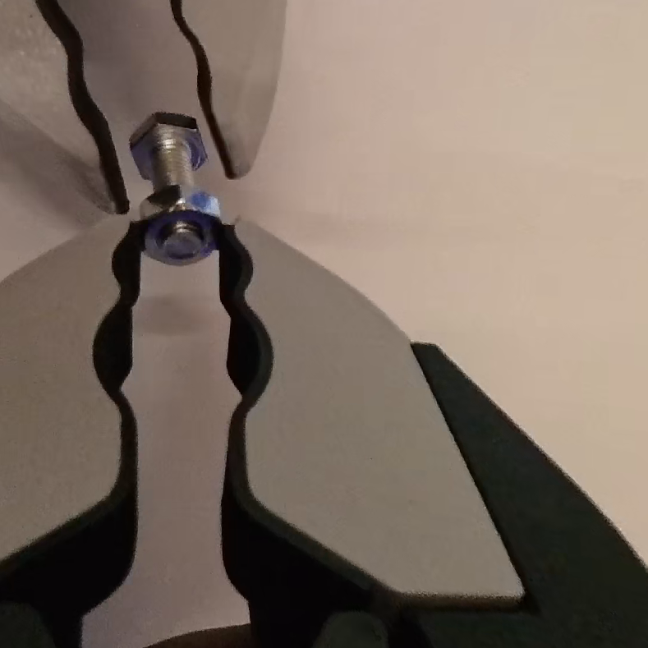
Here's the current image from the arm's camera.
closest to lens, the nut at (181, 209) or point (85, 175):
nut at (181, 209)
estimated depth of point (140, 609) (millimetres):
168
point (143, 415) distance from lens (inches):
6.9
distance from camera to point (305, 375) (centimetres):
8.8
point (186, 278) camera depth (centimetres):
19.1
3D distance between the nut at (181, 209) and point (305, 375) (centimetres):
5.3
